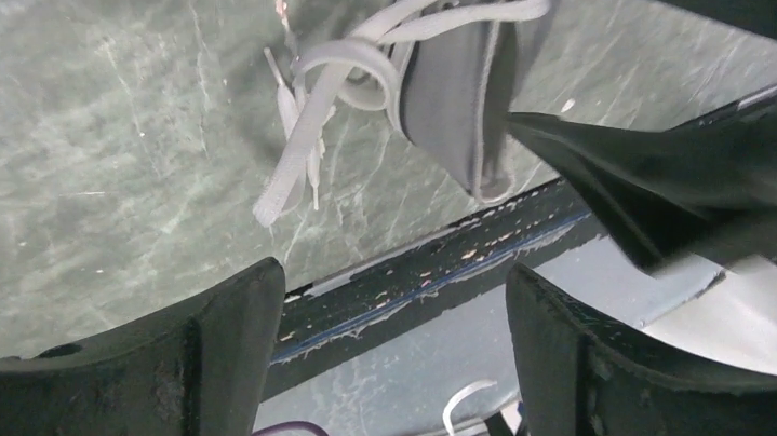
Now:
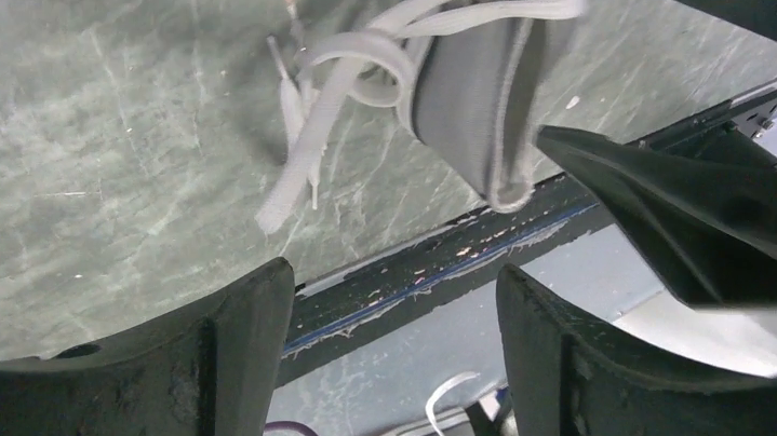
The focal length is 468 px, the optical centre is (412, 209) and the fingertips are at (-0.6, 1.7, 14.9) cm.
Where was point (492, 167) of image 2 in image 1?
[475, 162]
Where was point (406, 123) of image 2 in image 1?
[396, 125]
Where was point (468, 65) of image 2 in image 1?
[446, 67]
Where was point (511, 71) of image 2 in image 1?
[486, 71]
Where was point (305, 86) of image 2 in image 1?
[299, 92]
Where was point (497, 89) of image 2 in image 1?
[475, 88]
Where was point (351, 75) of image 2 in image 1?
[339, 79]
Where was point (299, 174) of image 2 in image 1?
[293, 170]
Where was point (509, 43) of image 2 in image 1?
[483, 45]
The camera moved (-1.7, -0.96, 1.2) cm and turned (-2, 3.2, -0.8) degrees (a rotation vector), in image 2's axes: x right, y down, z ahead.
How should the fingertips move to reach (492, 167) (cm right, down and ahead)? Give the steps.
In image 1: (475, 162)
Lens distortion: small
Corrected for the turn = (475, 162) rotated by (2, -3.2, 0.8) degrees = (450, 146)
Shift in x = 450 - 492 = -42 px
Pixels from centre = 450 - 412 = 38 px
Depth = (focal length * move right - pixels from centre * move ahead) / shift = (468 * (-1.7) - 38 * 1.2) / (-42) = (-795.6 - 45.6) / (-42) = -841.2 / (-42) = 20.0 cm
Right of the camera = (x - centre x) * depth / focal length = (492 - 412) * 20.0 / 468 = 3.4 cm
Down from the camera = (y - centre y) * depth / focal length = (167 - 209) * 20.0 / 468 = -1.8 cm
Offset = (right, down, depth) - fingertips = (3.4, -1.8, 20.0) - (-0.6, 1.7, 14.9) = (4.0, -3.5, 5.1) cm
Between the fingers? no
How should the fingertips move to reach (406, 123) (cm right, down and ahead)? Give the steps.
In image 1: (396, 125)
Lens distortion: small
Corrected for the turn = (396, 125) rotated by (2, -3.2, 0.8) degrees = (371, 107)
Shift in x = 371 - 406 = -35 px
Pixels from centre = 371 - 412 = -41 px
Depth = (focal length * move right - pixels from centre * move ahead) / shift = (468 * (-1.7) - (-41) * 1.2) / (-35) = (-795.6 - (-49.2)) / (-35) = -746.4 / (-35) = 21.3 cm
Right of the camera = (x - centre x) * depth / focal length = (406 - 412) * 21.3 / 468 = -0.3 cm
Down from the camera = (y - centre y) * depth / focal length = (123 - 209) * 21.3 / 468 = -3.9 cm
Offset = (right, down, depth) - fingertips = (-0.3, -3.9, 21.3) - (-0.6, 1.7, 14.9) = (0.3, -5.6, 6.4) cm
Between the fingers? no
